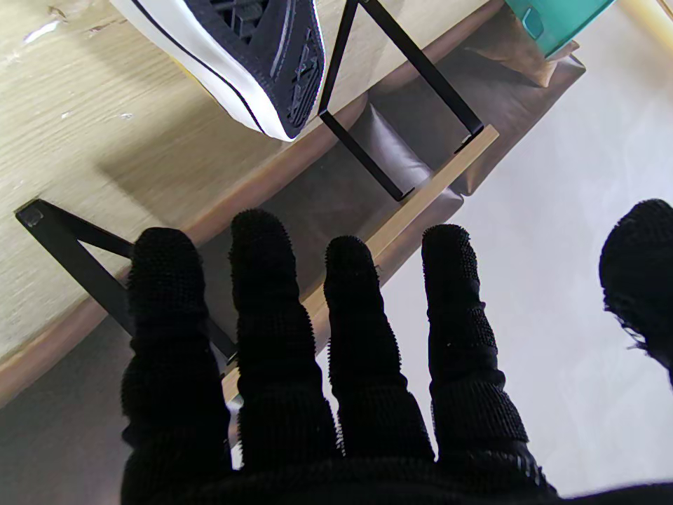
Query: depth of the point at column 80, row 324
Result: approximately 41.5 cm
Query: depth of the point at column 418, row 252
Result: approximately 51.9 cm
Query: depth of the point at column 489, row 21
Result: approximately 62.9 cm
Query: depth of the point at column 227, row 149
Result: approximately 37.7 cm
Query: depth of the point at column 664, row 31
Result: approximately 70.5 cm
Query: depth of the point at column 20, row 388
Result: approximately 39.8 cm
